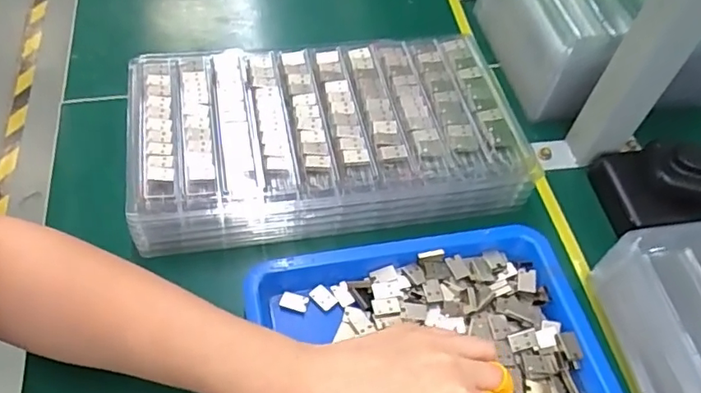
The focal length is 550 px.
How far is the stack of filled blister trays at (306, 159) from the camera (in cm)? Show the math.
Opposite edges: (126, 157), (524, 133)
Real span: about 32.0 cm
Apparent span = sqrt((524 - 126)^2 + (157 - 133)^2) = 399 px
Depth = focal length * real span / apparent span = 550 * 32.0 / 399 = 44.1 cm
